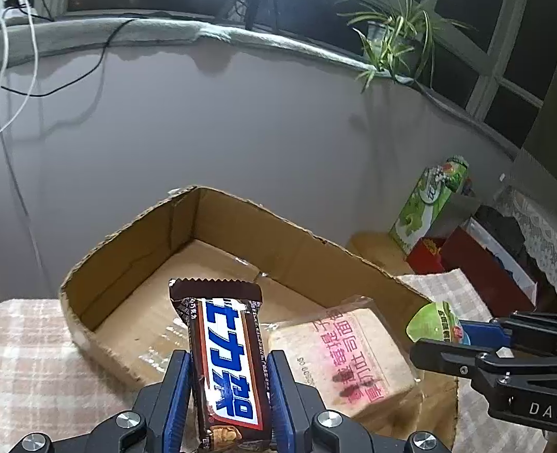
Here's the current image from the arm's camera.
* **the spot at pixel 65,215 vs the spot at pixel 298,417 nearer:** the spot at pixel 298,417
* **distance from camera to the spot at pixel 352,82:** 59.7cm
* **closer to viewer the spot at pixel 41,248 vs the spot at pixel 411,247:** the spot at pixel 41,248
* **camera depth of the spot at pixel 134,200:** 58.6cm
* **the spot at pixel 201,311 camera depth:** 11.7cm
* **direct distance the spot at pixel 298,417–the spot at pixel 134,200:** 59.7cm
